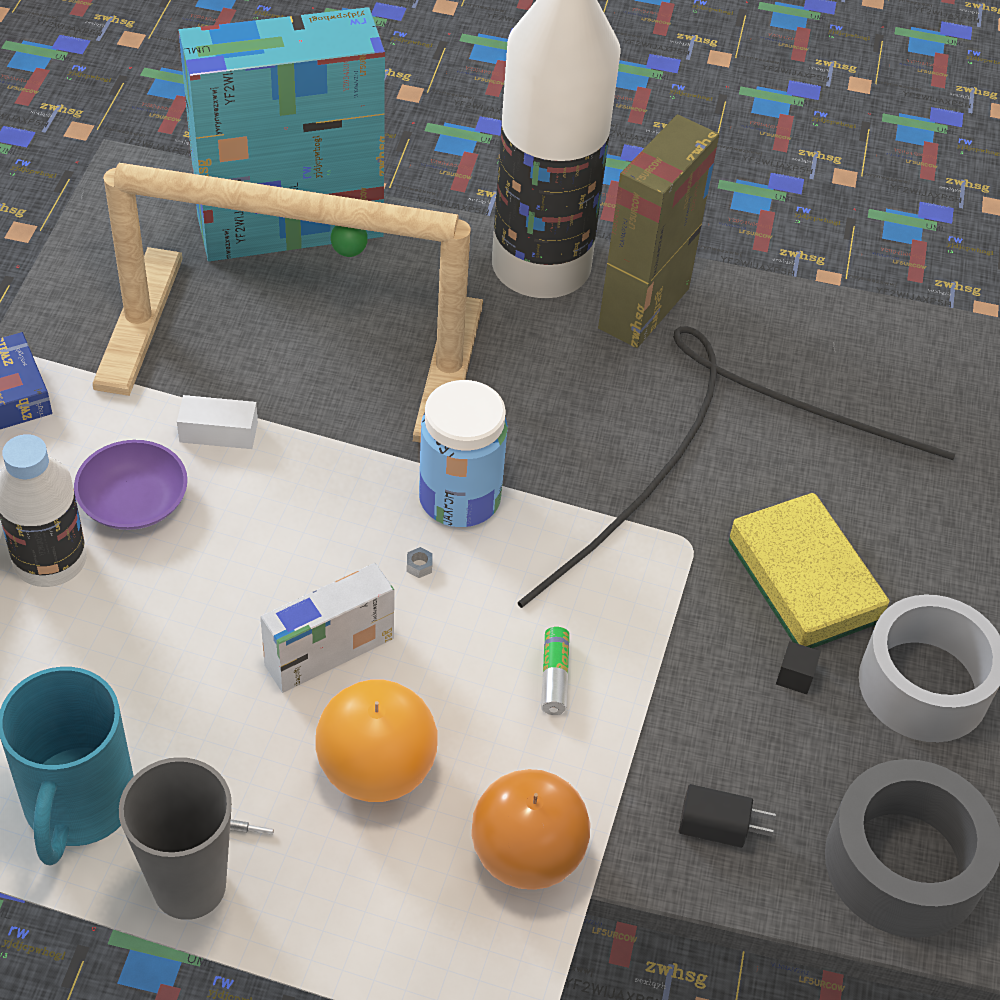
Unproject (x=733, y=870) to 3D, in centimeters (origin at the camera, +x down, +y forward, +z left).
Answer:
(25.3, 122.9, -15.9)

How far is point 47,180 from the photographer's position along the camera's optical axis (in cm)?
247.6

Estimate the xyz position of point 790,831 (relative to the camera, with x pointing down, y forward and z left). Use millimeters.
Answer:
(230, 1250, -201)

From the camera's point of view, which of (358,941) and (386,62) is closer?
(358,941)

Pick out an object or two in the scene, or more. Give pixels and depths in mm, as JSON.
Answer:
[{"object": "block", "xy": [217, 422], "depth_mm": 1412}]

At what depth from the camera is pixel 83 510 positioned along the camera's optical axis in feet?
4.455

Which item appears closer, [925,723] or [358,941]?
[358,941]

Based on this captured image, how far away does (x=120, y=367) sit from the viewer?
4.789ft

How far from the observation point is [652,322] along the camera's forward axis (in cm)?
152.4

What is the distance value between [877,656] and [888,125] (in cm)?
154.5

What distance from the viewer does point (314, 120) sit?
1467 mm

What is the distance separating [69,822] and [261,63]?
1.990 feet

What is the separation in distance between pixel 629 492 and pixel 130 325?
17.12 inches

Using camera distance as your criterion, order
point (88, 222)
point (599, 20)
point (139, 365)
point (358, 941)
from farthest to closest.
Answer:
point (88, 222), point (139, 365), point (599, 20), point (358, 941)

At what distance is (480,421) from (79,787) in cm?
38.8

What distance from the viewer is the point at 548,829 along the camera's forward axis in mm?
1161

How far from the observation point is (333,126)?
1477 millimetres

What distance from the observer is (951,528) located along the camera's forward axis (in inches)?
56.03
